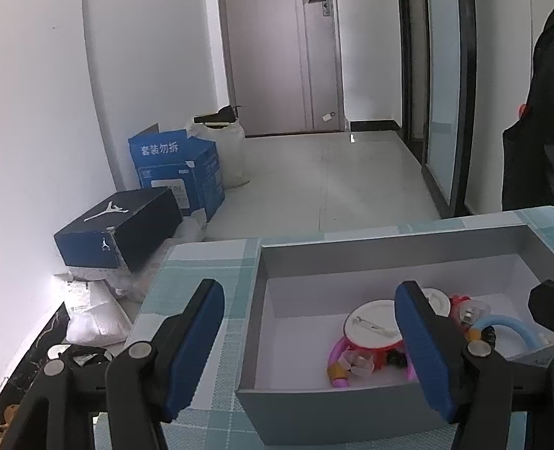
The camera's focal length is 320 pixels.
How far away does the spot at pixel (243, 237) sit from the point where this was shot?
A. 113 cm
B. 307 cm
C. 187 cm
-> A
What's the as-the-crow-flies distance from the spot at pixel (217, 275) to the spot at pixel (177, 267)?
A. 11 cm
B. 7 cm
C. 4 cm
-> C
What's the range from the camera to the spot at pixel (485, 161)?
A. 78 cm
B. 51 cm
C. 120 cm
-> A
